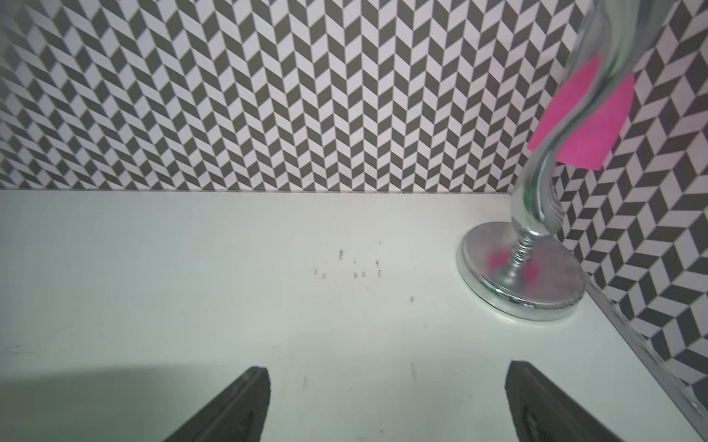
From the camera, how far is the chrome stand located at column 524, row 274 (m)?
0.299 meters
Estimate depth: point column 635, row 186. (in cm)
28.0 centimeters
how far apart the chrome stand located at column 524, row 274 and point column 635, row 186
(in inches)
6.0 inches
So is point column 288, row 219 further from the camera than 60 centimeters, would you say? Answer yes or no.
no
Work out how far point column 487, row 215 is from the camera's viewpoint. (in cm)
42.5 centimeters
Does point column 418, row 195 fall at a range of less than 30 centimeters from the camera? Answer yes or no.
no
